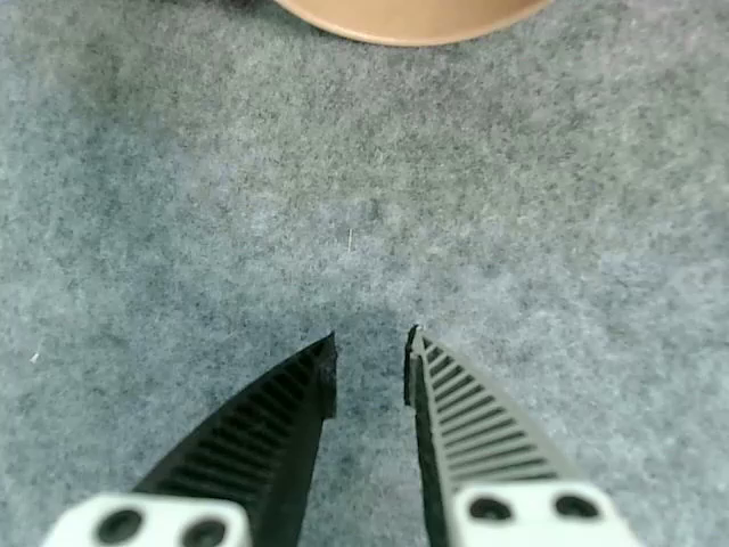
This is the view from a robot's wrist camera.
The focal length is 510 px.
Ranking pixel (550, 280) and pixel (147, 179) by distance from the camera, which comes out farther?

pixel (147, 179)

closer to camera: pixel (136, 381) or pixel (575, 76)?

pixel (575, 76)

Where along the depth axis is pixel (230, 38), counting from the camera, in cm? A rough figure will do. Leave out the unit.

15

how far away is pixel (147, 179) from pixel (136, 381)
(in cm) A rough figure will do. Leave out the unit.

6

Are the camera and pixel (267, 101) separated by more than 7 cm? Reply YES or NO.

YES

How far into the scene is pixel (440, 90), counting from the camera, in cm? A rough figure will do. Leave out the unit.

13

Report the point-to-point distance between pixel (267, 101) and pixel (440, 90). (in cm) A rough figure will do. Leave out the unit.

5

